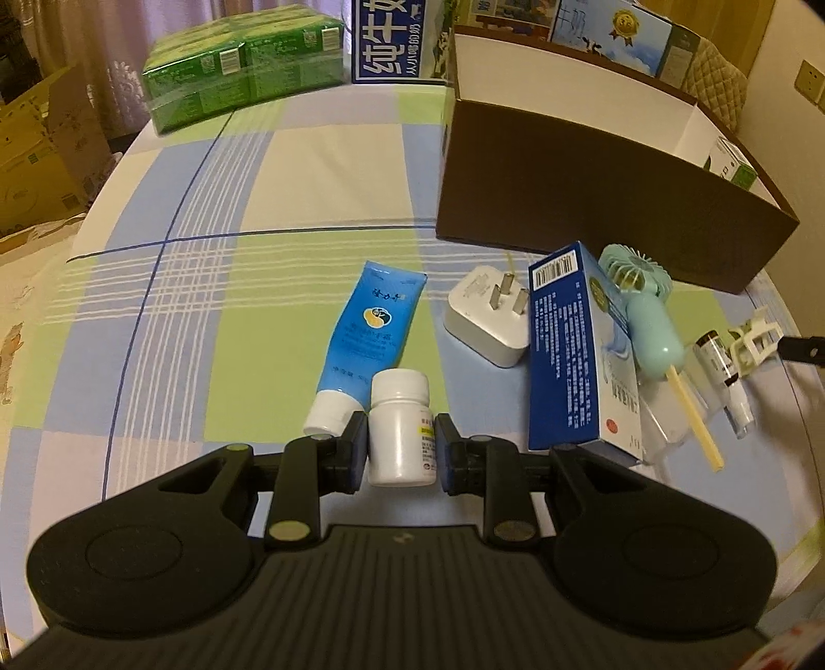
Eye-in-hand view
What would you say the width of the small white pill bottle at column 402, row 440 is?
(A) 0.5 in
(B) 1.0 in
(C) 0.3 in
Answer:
B
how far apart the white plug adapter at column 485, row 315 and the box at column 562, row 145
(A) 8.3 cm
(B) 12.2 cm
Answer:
B
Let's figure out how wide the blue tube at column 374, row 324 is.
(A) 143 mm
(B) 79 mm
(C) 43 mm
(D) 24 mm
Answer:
C
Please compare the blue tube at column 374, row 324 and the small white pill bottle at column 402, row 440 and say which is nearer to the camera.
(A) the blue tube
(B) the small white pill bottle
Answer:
B
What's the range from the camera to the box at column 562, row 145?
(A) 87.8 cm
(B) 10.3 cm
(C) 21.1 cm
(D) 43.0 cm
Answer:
C
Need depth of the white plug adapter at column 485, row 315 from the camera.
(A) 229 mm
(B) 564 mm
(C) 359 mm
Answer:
A
